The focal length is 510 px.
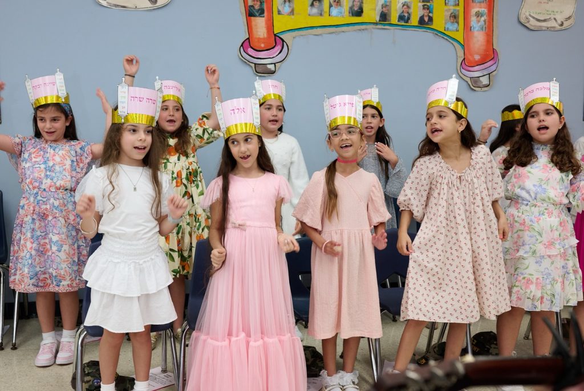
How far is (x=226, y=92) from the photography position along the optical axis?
12.7ft

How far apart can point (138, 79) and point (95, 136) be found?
53 cm

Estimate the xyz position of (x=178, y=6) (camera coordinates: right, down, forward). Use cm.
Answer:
(-83, -139, 376)

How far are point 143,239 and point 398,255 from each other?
1.45m

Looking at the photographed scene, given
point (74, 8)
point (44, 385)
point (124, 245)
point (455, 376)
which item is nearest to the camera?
point (455, 376)

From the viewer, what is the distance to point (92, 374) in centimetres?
254

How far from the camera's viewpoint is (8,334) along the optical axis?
3.34m

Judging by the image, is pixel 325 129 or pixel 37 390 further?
pixel 325 129

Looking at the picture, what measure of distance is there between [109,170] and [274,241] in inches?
30.5

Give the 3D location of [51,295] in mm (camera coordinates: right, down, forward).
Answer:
(-1411, 586, 3000)

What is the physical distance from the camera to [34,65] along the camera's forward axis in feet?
11.8

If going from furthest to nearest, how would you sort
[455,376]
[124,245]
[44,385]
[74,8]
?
[74,8] → [44,385] → [124,245] → [455,376]

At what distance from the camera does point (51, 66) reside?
3.63m

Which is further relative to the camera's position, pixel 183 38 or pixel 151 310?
pixel 183 38

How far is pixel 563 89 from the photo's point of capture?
434cm

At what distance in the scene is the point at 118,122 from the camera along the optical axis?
2.26 metres

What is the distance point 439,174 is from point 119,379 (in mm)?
1847

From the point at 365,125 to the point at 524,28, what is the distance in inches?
75.5

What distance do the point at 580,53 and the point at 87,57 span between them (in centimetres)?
397

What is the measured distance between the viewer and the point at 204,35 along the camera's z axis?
380cm

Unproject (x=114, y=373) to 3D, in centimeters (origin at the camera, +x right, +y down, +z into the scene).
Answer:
(-77, 77, 223)

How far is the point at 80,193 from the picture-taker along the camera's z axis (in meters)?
2.21
